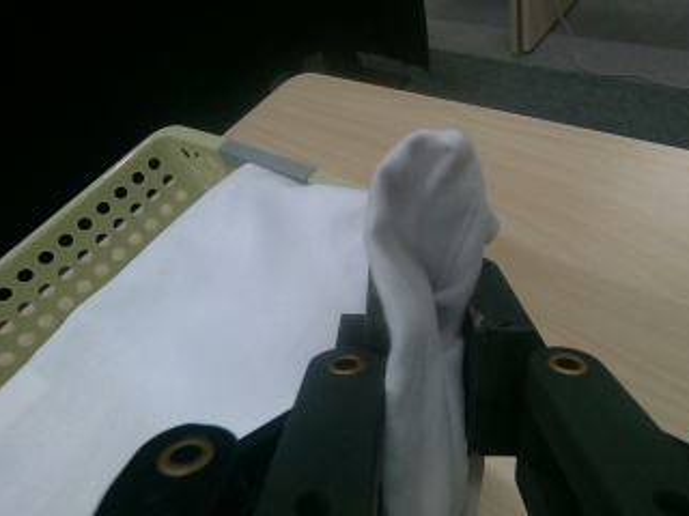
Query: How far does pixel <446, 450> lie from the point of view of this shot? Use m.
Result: 0.072
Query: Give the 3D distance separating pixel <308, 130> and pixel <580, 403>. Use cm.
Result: 40.3
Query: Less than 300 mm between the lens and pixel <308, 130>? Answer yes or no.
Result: no
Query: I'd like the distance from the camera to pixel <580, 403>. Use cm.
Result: 5.9
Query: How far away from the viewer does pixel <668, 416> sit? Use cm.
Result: 20.5
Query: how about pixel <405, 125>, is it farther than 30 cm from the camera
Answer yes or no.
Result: yes
